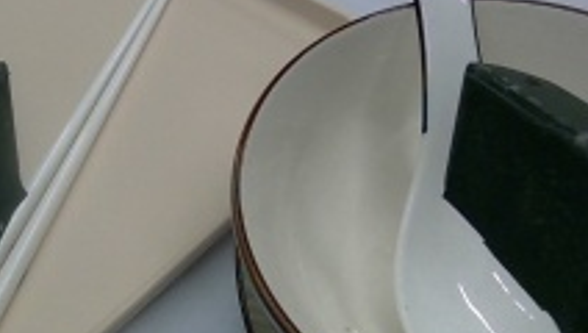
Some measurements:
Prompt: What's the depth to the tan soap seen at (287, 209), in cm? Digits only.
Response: no tan soap in this image

Prompt: I'd like the distance from the camera to point (98, 181). Answer in cm. Digits only.
Response: 21.7

Prompt: Where in the image can you see a spoon?
Response: (447, 259)

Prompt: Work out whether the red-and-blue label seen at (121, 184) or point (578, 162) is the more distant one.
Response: no red-and-blue label in view

Prompt: How far is point (262, 226) from me, looking through this camera, in cm? Digits only.
Response: 14.0

